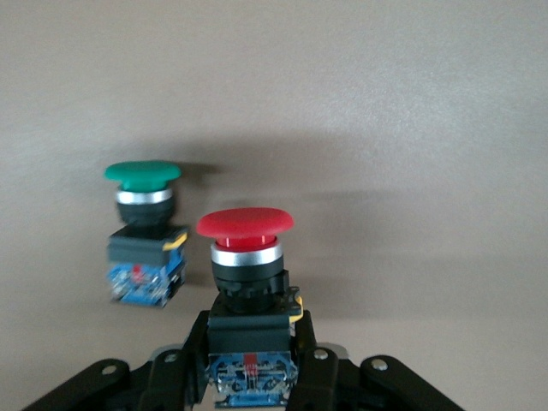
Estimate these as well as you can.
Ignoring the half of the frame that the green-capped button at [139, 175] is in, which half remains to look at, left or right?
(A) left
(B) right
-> (B) right
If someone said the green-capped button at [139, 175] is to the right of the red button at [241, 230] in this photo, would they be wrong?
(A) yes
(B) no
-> (A) yes
